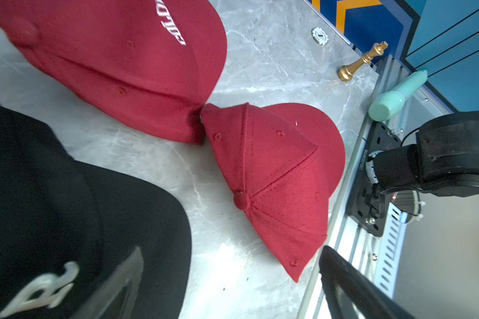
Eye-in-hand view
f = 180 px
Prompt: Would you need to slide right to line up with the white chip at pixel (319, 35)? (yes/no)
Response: Yes.

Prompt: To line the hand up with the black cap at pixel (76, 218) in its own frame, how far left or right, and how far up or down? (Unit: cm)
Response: left 14.0, down 3.5

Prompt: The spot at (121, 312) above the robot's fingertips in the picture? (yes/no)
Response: No.

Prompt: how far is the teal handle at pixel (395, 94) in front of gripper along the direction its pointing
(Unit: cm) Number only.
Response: 29.1

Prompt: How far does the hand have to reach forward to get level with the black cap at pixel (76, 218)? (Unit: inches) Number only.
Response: 2.3

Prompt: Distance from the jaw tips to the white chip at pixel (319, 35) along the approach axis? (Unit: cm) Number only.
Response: 37.7

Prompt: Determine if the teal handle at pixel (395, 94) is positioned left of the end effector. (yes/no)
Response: No.

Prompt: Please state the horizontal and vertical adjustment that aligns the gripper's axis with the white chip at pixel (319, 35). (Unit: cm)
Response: right 18.0, up 12.1

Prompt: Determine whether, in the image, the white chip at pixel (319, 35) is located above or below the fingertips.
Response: Above.

